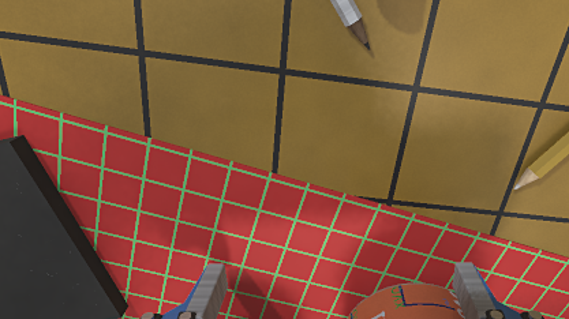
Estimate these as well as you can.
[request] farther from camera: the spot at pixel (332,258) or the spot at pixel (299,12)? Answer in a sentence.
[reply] The spot at pixel (332,258) is farther.
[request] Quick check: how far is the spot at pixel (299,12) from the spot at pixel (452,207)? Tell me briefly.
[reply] Straight line: 4.5 inches.
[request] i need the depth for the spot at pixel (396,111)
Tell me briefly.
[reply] 6.1 inches, roughly.
